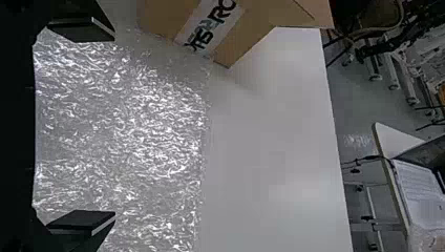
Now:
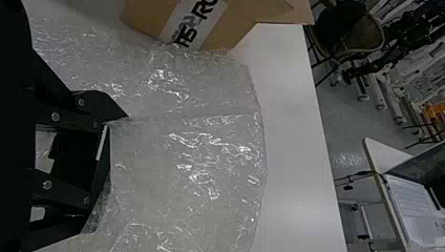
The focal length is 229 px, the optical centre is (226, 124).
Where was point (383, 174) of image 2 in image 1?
[391, 160]
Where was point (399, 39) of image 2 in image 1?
[419, 15]
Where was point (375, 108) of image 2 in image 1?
[387, 89]
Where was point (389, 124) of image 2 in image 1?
[401, 105]
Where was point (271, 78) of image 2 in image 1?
[283, 66]
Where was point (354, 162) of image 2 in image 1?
[362, 144]
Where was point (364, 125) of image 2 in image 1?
[375, 106]
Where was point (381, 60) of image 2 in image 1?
[398, 38]
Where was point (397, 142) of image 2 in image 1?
[408, 123]
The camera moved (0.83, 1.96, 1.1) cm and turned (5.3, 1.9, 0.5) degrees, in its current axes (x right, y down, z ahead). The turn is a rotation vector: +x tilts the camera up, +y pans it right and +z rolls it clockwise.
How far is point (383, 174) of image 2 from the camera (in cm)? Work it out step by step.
In image 1: (391, 160)
Lens distortion: small
Corrected for the turn = (391, 160) rotated by (-5.3, -1.9, -0.5) degrees = (383, 180)
Parallax in y = 180 − 174 = 6 px, too small to triangulate
Depth by eye ≈ 82.3 cm
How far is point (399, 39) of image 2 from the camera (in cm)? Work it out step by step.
In image 1: (419, 15)
Lens distortion: small
Corrected for the turn = (419, 15) rotated by (-5.3, -1.9, -0.5) degrees = (399, 41)
Parallax in y = 41 − 39 = 2 px, too small to triangulate
Depth by eye ≈ 252.2 cm
